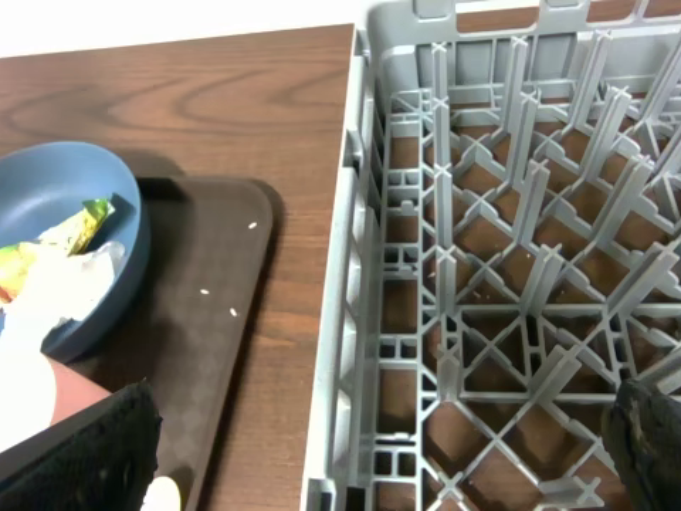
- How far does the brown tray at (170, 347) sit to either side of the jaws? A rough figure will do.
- Looks like 15 centimeters left.
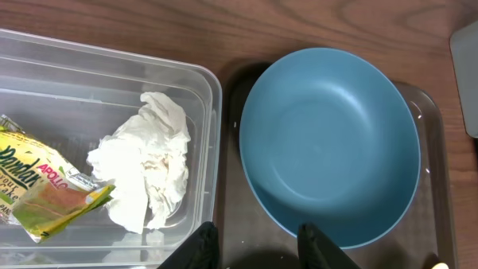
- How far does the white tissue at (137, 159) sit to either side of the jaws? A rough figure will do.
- Looks like 9 centimeters left.
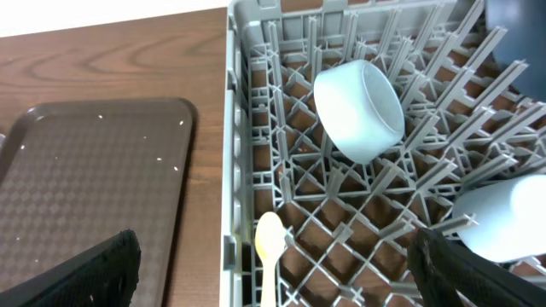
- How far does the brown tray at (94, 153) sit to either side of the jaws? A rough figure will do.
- Looks like 27 centimeters left.
